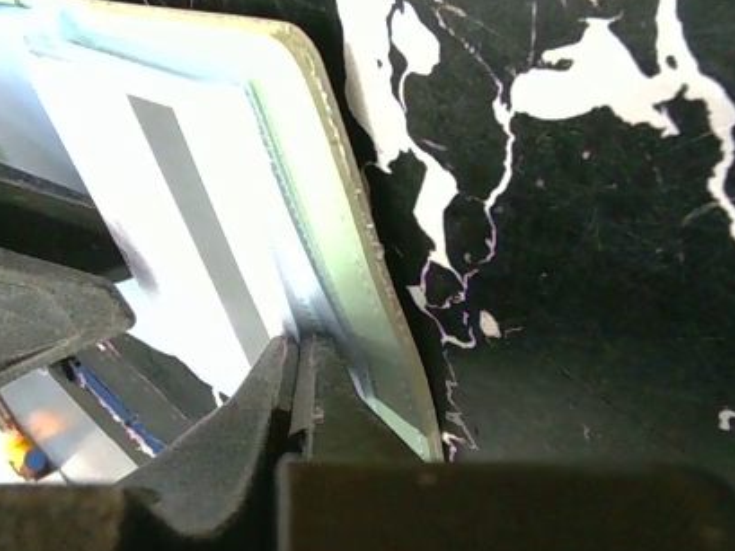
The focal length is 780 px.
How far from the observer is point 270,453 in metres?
0.087

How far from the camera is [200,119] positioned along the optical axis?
0.123 metres

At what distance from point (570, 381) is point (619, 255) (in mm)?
26

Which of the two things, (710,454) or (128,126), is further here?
(128,126)

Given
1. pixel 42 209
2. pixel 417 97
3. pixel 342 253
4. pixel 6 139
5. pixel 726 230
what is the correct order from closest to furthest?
1. pixel 726 230
2. pixel 417 97
3. pixel 342 253
4. pixel 42 209
5. pixel 6 139

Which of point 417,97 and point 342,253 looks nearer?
point 417,97

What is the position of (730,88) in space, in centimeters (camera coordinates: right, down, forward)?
(3.2, -1.7, 7.0)

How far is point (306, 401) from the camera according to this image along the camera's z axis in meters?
0.106

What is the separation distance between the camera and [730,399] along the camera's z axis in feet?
0.297

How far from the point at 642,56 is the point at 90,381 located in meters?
0.356

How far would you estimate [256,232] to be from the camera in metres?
0.133

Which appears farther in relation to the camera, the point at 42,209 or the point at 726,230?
the point at 42,209

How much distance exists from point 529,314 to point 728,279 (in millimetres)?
31

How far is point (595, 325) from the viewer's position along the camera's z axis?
0.100 meters

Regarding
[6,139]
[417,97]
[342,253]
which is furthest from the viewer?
[6,139]

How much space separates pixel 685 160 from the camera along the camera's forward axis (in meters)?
0.077

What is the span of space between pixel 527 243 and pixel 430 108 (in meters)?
0.021

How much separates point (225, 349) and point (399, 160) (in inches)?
3.19

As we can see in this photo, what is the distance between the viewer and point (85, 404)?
1.399 ft

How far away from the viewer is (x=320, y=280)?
130 mm

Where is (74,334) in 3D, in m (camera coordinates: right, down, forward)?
(-0.062, 0.013, 0.163)

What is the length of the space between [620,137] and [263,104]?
0.174 ft

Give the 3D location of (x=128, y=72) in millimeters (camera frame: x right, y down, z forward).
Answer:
(-41, -34, 130)
